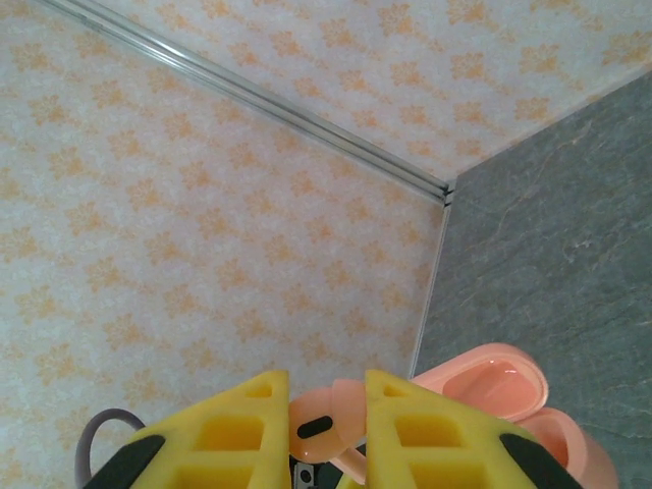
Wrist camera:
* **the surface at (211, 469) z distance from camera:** 5.8 centimetres
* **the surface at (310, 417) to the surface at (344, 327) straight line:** 67.1 centimetres
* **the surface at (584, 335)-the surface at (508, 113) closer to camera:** the surface at (584, 335)
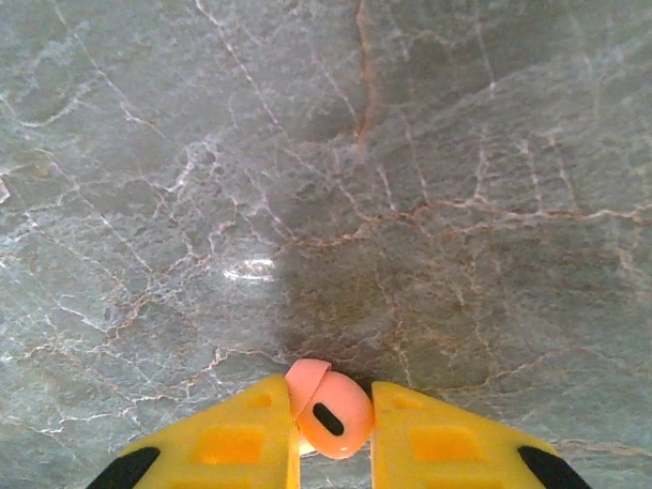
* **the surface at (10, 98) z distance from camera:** 7.8 centimetres
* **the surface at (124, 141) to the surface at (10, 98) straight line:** 2.3 centimetres
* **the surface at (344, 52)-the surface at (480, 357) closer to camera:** the surface at (344, 52)
